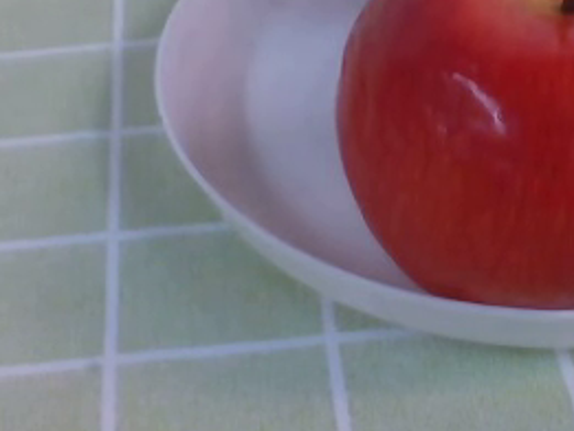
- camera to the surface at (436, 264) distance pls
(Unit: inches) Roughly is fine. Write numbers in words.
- ten inches
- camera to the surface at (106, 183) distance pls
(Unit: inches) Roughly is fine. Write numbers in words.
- thirteen inches
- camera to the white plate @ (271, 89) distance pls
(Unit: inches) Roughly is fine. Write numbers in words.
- fourteen inches
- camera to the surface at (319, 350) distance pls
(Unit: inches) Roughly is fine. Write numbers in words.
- eleven inches
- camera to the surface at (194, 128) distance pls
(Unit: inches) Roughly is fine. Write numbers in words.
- thirteen inches
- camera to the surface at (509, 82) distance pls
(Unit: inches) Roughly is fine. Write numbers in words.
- nine inches
